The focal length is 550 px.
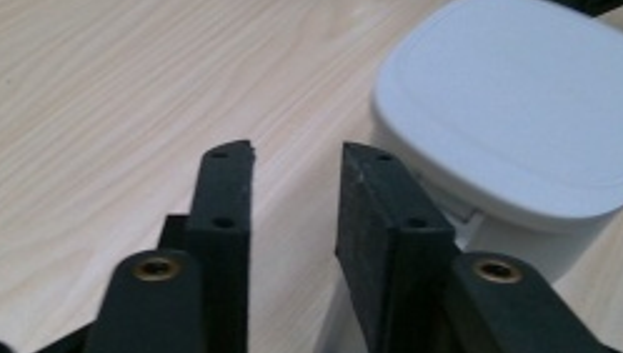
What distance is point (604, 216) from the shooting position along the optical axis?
128mm

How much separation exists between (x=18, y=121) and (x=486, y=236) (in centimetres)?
25.4

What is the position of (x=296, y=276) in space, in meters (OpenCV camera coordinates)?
(-0.007, 0.045, 0.242)

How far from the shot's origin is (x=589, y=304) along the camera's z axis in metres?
0.250

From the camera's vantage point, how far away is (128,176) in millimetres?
267

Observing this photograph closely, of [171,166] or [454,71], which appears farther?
[171,166]

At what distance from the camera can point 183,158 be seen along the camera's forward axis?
0.911 feet

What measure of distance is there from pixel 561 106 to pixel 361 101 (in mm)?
174

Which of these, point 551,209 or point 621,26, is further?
point 621,26

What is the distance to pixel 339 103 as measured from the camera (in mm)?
315

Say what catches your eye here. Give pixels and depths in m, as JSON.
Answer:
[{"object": "grey side handle", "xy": [349, 341], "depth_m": 0.180}]

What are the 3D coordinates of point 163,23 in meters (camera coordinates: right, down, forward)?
(-0.096, -0.099, 0.347)

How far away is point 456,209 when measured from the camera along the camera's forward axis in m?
0.140

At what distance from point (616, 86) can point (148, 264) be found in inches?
5.46

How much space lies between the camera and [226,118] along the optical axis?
0.980 ft

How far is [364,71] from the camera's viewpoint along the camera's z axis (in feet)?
1.100

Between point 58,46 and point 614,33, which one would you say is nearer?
point 614,33

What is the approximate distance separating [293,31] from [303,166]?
0.375 ft
